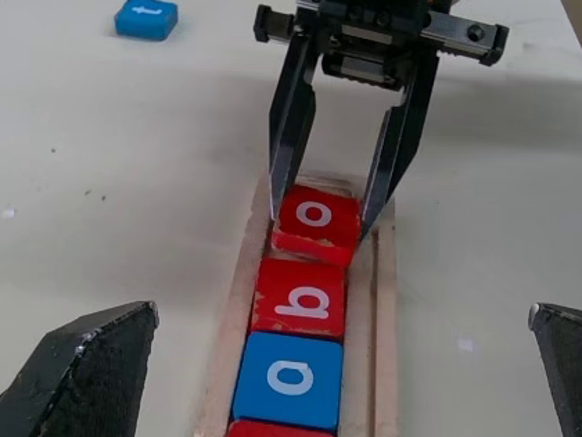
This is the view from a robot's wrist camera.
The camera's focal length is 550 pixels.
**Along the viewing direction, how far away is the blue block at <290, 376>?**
17.0 cm.

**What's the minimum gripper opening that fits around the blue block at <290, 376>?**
3.1 cm.

